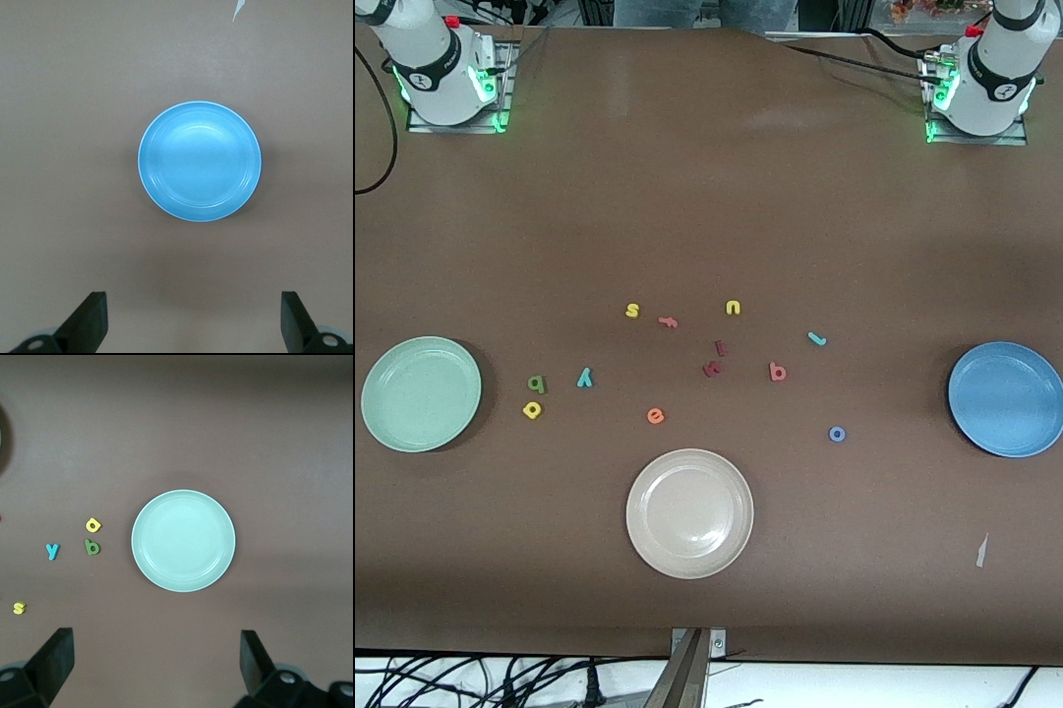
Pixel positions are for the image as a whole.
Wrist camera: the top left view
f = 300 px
**Question:** up or down in the cam view to aim at the blue plate @ (200, 161)
Reply in plain English.
**Answer:** Head up to aim at the blue plate @ (200, 161).

**Question:** What's the approach distance from the fingertips to the blue plate @ (200, 161)? (in centimeters) Reply in plain English.
**Answer:** Still 33.8 centimetres.

